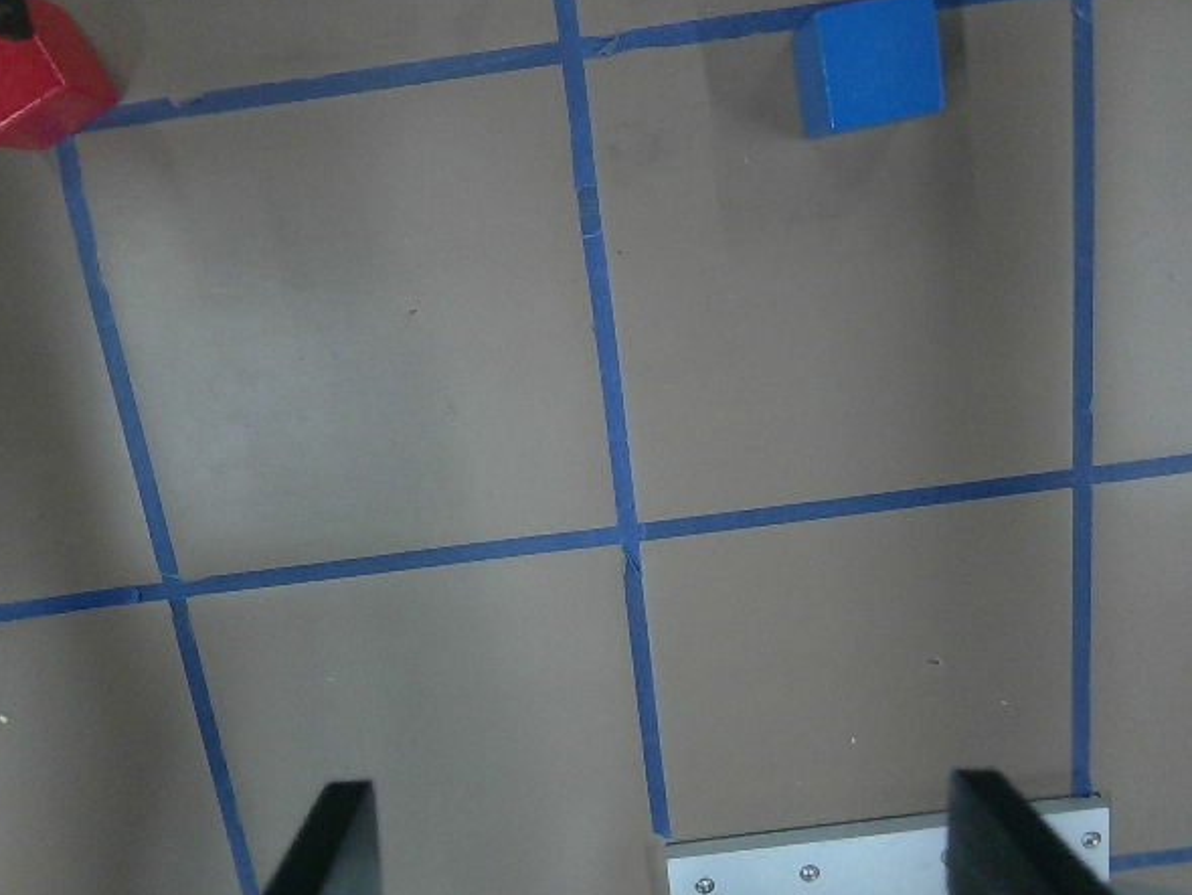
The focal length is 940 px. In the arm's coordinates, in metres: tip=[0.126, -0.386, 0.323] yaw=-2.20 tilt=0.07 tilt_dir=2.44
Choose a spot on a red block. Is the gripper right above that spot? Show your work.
Red block: at (23, 94)
Going straight down, the gripper lands at: (614, 451)
Offset right in the picture ~ -0.249 m
Offset up in the picture ~ 0.172 m
Picture right, in the arm's axes = (cos(yaw), sin(yaw)) = (cos(-2.20), sin(-2.20)) = (-0.589, -0.808)
Picture up, in the arm's axes = (-sin(yaw), cos(yaw)) = (0.808, -0.589)
Move = offset right * picture right + offset up * picture up = -0.249 * (-0.589, -0.808) + 0.172 * (0.808, -0.589) = (0.286, 0.100) m
Target = tip + move = (0.126, -0.386) + (0.286, 0.100) = (0.412, -0.286) m
Distance to move = sqrt(0.286**2 + 0.100**2) = 0.303 m
Lined up (within 0.02 m)? 0.303 >= 0.02, so no
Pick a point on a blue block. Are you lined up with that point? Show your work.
Blue block: at (869, 57)
Going straight down, the gripper lands at: (614, 451)
Offset right in the picture ~ 0.109 m
Offset up in the picture ~ 0.177 m
Picture right, in the arm's axes = (cos(yaw), sin(yaw)) = (cos(-2.20), sin(-2.20)) = (-0.589, -0.808)
Picture up, in the arm's axes = (-sin(yaw), cos(yaw)) = (0.808, -0.589)
Move = offset right * picture right + offset up * picture up = 0.109 * (-0.589, -0.808) + 0.177 * (0.808, -0.589) = (0.079, -0.192) m
Target = tip + move = (0.126, -0.386) + (0.079, -0.192) = (0.205, -0.578) m
Distance to move = sqrt(0.079**2 + (-0.192)**2) = 0.208 m
Lined up (within 0.02 m)? 0.208 >= 0.02, so no
